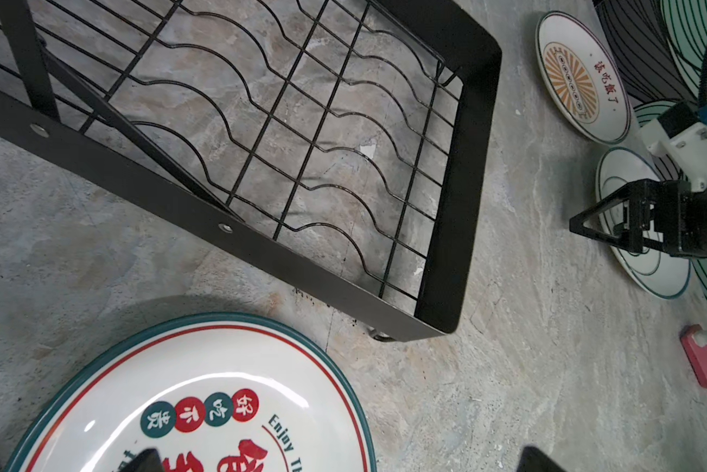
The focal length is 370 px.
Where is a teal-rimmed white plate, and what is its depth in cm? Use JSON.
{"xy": [222, 390], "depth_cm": 22.8}
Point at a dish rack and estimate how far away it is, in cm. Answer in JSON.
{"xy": [244, 69], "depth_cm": 28.5}
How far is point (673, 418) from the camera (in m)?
0.438
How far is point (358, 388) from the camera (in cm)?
27.4
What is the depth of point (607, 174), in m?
0.493
